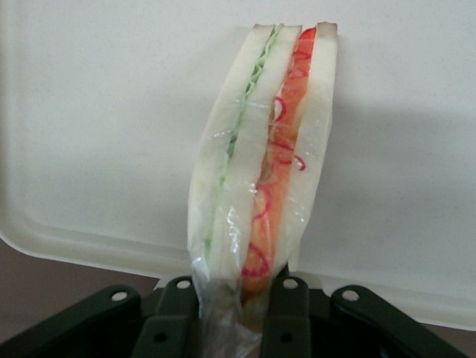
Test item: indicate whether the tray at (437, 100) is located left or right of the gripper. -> Pretty sure it's right.
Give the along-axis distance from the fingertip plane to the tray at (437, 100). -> 2.6 inches more.
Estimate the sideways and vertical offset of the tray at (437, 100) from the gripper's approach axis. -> Shift 4.5 inches right and 2.7 inches up.
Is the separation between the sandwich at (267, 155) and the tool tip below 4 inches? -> Yes
